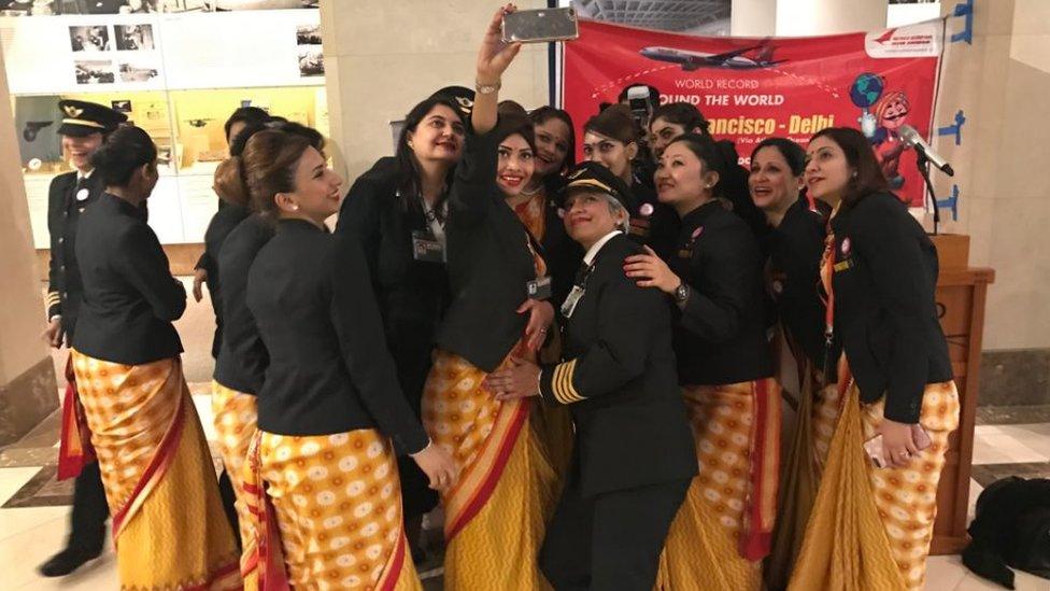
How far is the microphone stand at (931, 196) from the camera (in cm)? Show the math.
Edges: (921, 151), (936, 235)
Actual span across the line of sight ~ 28.3 cm
Span in pixels = sqrt((936 - 921)**2 + (235 - 151)**2) = 85 px
Focal length ~ 790 px
Depth = focal length * actual span / span in pixels = 790 * 28.3 / 85 = 263.0 cm
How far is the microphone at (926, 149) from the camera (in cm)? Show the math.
Edges: (899, 127), (954, 172)
Actual span across the line of sight ~ 23.0 cm
Span in pixels = sqrt((954 - 899)**2 + (172 - 127)**2) = 71 px
Depth = focal length * actual span / span in pixels = 790 * 23.0 / 71 = 255.9 cm
